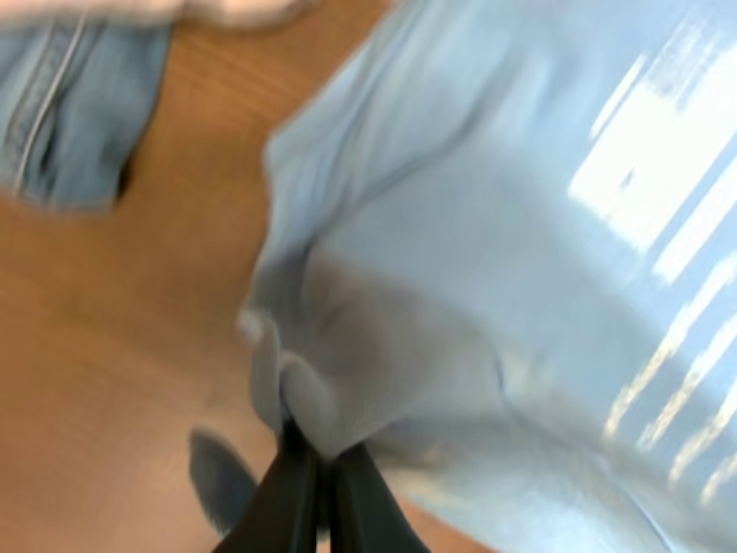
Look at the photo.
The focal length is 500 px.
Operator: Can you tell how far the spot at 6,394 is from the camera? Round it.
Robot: 10 in
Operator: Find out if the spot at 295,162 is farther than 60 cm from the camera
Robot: no
